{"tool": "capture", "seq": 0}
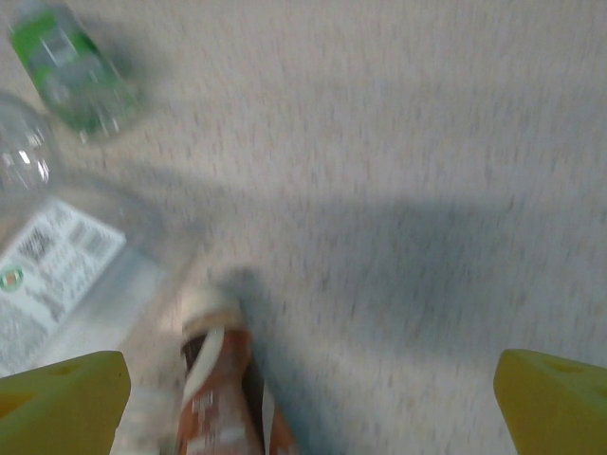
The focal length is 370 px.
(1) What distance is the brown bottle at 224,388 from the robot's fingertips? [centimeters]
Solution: 9.1 cm
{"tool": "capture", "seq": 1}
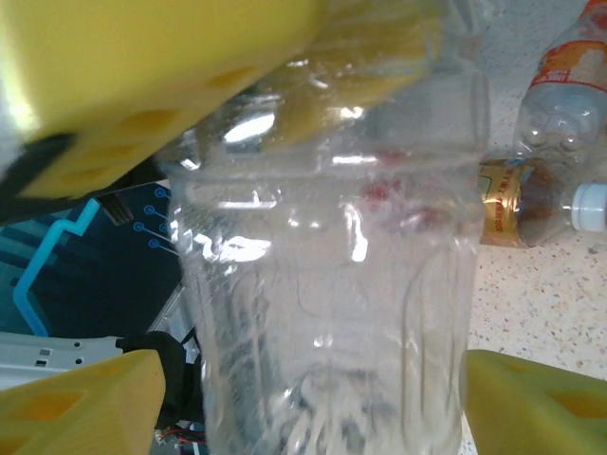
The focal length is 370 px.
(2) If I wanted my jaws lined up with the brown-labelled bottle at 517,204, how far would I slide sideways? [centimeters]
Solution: right: 13.7 cm
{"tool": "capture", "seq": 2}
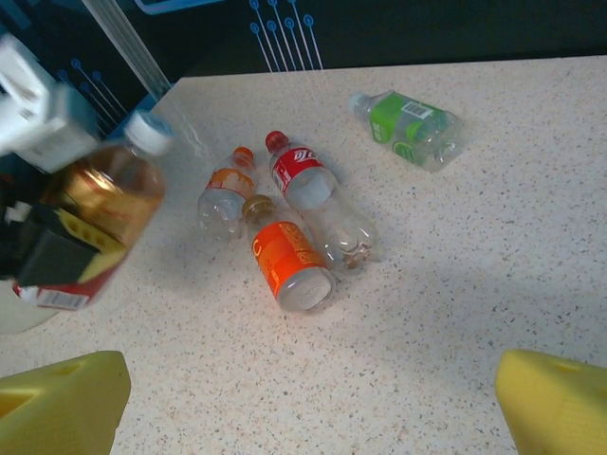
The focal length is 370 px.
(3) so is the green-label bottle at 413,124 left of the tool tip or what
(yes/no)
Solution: no
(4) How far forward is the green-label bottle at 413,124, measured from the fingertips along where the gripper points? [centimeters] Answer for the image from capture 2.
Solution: 35.2 cm
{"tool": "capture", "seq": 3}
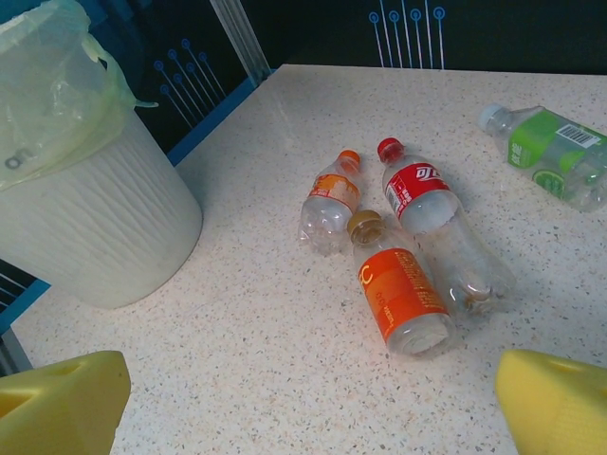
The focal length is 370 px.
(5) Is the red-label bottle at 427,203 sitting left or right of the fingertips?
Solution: right
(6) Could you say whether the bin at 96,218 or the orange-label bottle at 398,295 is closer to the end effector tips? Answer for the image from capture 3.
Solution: the orange-label bottle
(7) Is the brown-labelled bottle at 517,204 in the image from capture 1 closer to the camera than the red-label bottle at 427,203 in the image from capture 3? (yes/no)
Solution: yes
